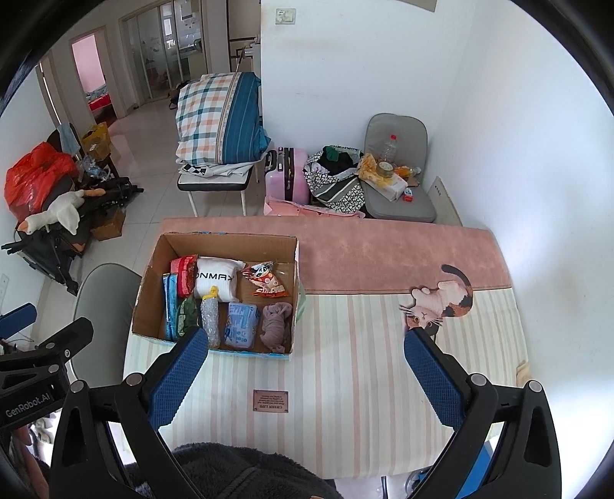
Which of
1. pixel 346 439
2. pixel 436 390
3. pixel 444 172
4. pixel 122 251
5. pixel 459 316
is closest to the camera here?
pixel 436 390

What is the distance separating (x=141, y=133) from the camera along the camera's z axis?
7.545 feet

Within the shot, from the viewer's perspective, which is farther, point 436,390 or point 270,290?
point 270,290

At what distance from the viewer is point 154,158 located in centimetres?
196.2

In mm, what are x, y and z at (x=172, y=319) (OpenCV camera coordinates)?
(-303, 135, 465)

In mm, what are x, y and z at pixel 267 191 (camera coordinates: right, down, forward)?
(-200, -356, 1191)

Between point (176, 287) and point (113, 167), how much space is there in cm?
202.1

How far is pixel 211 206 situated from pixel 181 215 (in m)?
0.242

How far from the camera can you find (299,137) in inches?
48.05

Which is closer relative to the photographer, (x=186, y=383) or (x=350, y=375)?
(x=186, y=383)

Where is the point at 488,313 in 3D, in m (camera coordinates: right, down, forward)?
(0.558, 0.164, 0.553)

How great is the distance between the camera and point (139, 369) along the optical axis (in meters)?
0.426

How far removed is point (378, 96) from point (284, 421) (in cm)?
136.7

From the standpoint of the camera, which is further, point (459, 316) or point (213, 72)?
point (213, 72)

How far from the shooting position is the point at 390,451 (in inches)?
14.71

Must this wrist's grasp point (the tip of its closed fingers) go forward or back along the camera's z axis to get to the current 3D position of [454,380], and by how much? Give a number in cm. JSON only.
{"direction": "back", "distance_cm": 6.2}

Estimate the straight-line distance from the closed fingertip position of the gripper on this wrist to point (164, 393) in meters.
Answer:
0.084

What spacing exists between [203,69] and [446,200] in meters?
3.956

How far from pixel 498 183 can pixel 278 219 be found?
0.842m

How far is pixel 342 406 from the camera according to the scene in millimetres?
435

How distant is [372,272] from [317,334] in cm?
21.8

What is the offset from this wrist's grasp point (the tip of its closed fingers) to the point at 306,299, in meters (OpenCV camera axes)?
(0.001, 0.057, 0.427)

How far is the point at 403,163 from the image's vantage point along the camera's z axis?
1.191 metres

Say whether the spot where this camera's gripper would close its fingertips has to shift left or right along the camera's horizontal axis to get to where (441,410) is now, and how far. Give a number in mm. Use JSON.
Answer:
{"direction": "right", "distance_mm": 52}

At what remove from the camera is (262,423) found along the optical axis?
40.5 centimetres

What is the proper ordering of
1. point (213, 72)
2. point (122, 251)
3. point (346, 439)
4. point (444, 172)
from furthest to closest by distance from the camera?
point (213, 72) → point (122, 251) → point (444, 172) → point (346, 439)

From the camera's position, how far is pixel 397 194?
112.1 cm
